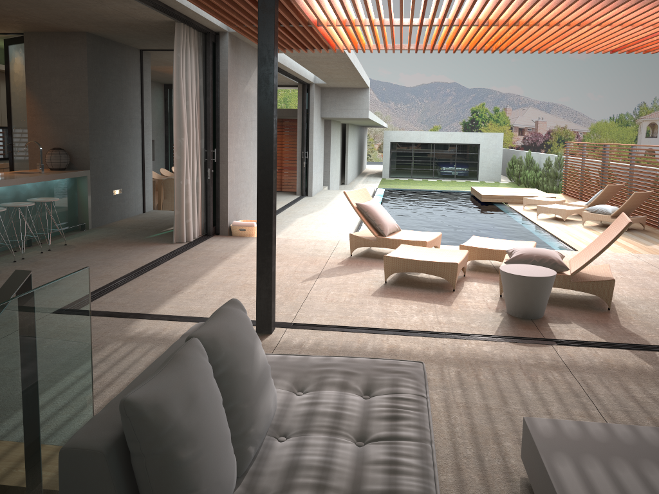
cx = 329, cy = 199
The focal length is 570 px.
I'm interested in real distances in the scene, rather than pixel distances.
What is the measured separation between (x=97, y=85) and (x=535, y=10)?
253 inches

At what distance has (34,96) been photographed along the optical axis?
8.62 m

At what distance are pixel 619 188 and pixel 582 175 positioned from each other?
4.02 metres

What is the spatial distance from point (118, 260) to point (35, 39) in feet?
13.5

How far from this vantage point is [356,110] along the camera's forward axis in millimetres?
17624

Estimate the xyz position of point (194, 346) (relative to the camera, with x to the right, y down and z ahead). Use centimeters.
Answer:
(-42, 45, 176)

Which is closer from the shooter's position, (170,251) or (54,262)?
(54,262)

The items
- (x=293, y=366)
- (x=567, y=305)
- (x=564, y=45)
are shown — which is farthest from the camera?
(x=564, y=45)

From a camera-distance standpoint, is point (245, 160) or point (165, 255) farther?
point (245, 160)

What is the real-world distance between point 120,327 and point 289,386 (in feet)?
7.63

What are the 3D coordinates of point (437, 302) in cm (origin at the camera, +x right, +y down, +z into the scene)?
(101, 97, 531)

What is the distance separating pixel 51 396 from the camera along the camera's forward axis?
2.05 m

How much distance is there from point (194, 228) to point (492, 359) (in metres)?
5.21

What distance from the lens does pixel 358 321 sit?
472cm

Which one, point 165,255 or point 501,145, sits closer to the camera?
point 165,255

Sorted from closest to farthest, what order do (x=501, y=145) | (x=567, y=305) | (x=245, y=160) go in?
(x=567, y=305)
(x=245, y=160)
(x=501, y=145)

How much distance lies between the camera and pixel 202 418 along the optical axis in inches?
61.4

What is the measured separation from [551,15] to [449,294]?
3.08 m

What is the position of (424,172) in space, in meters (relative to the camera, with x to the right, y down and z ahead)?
(5.56, -1.59, 33.28)

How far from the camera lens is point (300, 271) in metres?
6.39

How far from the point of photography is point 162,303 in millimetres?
5116

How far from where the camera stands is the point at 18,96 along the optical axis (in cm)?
912

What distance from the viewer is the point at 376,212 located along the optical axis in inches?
285
